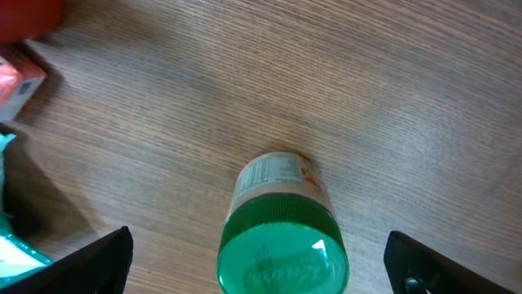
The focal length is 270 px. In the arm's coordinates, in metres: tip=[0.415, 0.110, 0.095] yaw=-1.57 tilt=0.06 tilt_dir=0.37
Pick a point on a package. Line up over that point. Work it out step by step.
Package: pixel (22, 76)
Where the gripper would land: (262, 141)
Gap right in the image: about -0.152 m
Gap up in the image: about 0.048 m
Image right, in the arm's axes = (cos(yaw), sin(yaw)) = (cos(-1.57), sin(-1.57)) = (0.001, -1.000)
Image up, in the arm's axes = (-sin(yaw), cos(yaw)) = (1.000, 0.001)
Move = gap right * image right + gap up * image up = -0.152 * (0.001, -1.000) + 0.048 * (1.000, 0.001) = (0.048, 0.152) m
New position = tip + move = (0.415, 0.110) + (0.048, 0.152) = (0.463, 0.262) m
Distance to move = sqrt(0.048^2 + 0.152^2) = 0.159 m
Lined up before moving (within 0.02 m)? 0.159 >= 0.02, so no
